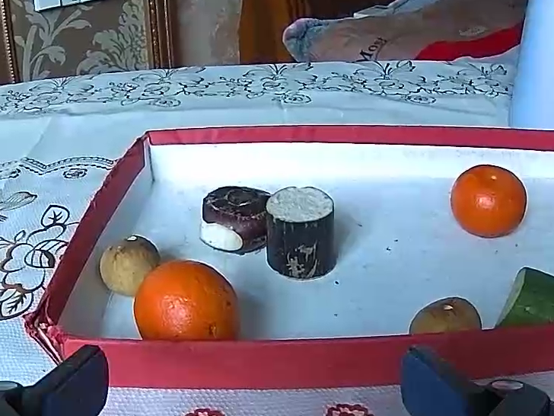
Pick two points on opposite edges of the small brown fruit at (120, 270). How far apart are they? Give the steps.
Real size ≈ 2.9 cm
Endpoints: (107, 288), (145, 238)
Apparent size = √((145 − 107)² + (288 − 238)²) = 63 px
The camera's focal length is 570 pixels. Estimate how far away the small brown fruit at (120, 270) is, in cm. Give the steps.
Depth = focal length × real size / apparent size = 570 × 2.9 / 63 = 26.2 cm
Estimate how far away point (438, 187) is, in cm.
34.9
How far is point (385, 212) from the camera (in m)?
0.325
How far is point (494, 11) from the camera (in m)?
1.514
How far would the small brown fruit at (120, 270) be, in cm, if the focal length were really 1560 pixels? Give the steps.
Depth = focal length × real size / apparent size = 1560 × 2.9 / 63 = 71.8 cm
